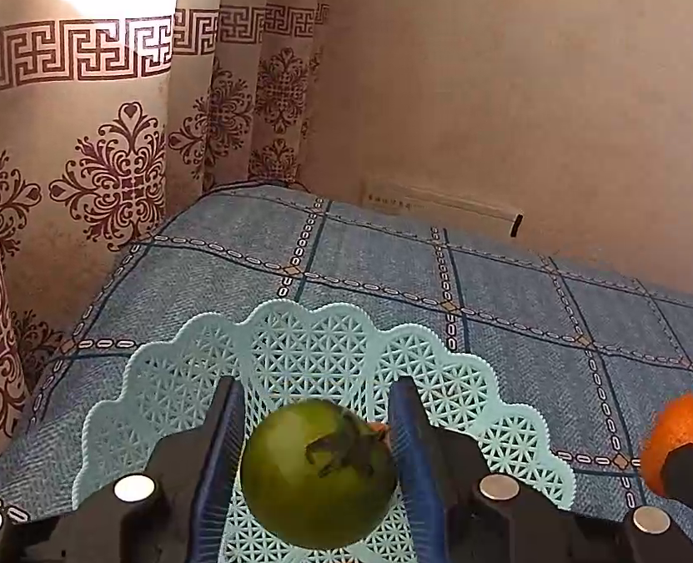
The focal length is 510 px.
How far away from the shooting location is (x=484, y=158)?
1.239 meters

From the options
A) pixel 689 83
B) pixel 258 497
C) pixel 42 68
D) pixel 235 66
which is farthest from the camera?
pixel 689 83

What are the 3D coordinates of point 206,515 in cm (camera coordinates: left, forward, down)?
(2.3, 7.7, 3.9)

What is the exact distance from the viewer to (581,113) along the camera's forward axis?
1143 mm

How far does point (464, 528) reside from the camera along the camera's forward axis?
7.4 centimetres

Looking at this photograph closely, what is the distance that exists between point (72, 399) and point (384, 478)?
8.95 inches

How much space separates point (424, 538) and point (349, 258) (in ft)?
1.205

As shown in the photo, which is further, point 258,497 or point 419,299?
point 419,299

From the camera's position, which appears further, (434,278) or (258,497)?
(434,278)

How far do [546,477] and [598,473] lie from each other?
101mm

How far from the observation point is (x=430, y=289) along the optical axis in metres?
0.421

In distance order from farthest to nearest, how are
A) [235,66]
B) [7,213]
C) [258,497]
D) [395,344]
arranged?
[235,66], [7,213], [395,344], [258,497]

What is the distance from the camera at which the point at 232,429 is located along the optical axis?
10.4cm

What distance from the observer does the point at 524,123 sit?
46.43 inches

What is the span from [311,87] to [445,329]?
0.971 m

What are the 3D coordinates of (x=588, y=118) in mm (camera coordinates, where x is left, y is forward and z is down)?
(-615, 1148, -402)

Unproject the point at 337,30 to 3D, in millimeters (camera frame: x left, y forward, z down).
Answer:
(15, 1112, -592)

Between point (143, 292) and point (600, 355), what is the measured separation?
367 millimetres

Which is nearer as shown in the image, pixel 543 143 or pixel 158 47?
pixel 158 47

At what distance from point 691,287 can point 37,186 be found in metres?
1.641

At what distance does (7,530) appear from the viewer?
61 millimetres

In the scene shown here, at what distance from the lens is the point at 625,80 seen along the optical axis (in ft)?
3.549

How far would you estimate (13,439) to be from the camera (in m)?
0.225
